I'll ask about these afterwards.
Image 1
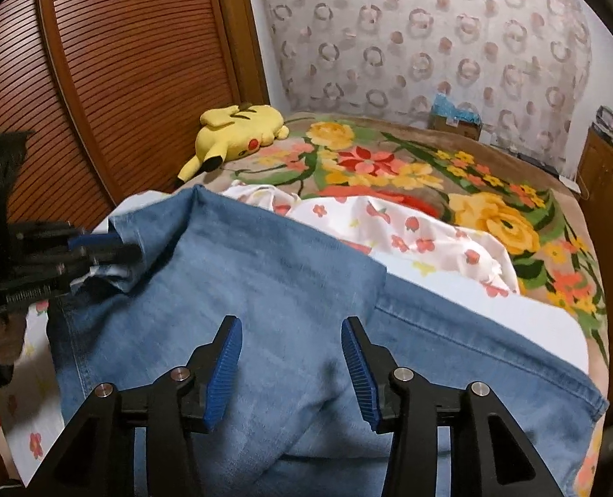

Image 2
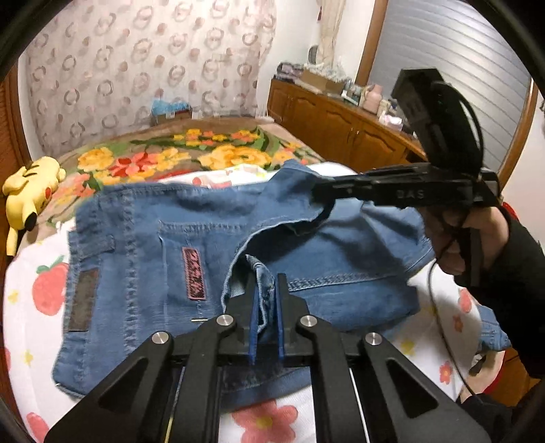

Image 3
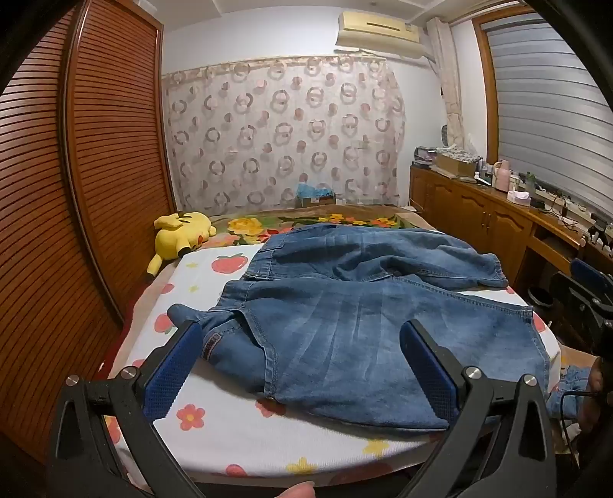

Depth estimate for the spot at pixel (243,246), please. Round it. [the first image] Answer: 8 inches
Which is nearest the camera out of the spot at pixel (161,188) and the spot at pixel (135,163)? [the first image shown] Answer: the spot at pixel (135,163)
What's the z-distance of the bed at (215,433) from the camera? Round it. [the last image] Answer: 7 inches
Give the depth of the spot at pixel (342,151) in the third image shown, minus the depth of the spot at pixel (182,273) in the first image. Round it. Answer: 66 inches
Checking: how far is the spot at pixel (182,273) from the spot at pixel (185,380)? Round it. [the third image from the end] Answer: 6 inches
